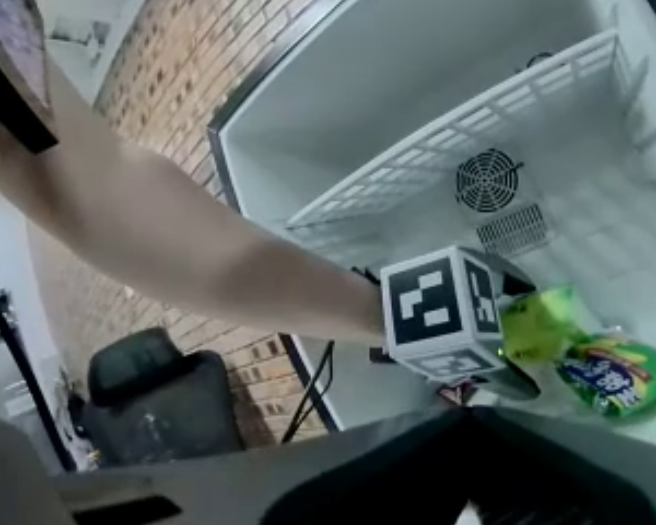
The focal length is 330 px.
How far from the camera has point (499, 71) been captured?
31.4 cm

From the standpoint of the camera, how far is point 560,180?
0.30 meters

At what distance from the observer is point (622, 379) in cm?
17.6

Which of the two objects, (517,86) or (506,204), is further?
(506,204)

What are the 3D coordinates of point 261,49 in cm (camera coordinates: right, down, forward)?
(-20.4, -52.6, 79.2)

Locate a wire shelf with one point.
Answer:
(475,130)

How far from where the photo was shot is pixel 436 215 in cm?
42.0

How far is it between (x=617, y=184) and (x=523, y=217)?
0.390ft

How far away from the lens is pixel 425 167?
1.078ft

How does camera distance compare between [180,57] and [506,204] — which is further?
[180,57]

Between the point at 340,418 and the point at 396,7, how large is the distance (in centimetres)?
38.8

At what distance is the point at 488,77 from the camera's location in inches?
12.83

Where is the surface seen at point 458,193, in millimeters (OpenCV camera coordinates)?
(159, -88, 387)

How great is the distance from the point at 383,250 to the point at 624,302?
326 millimetres

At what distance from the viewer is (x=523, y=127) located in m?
0.29

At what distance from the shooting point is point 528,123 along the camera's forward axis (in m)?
0.27

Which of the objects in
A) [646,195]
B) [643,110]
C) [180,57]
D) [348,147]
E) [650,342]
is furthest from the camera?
[180,57]

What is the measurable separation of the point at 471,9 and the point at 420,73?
9.8cm

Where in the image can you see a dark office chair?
(158,392)
